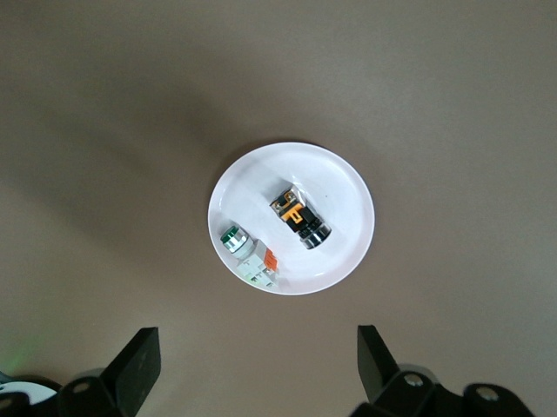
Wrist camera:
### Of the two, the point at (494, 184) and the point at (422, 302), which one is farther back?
The point at (422, 302)

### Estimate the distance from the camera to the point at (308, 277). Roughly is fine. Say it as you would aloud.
Four hundred twelve millimetres

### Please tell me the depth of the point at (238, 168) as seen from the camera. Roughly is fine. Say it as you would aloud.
Three hundred sixty-five millimetres

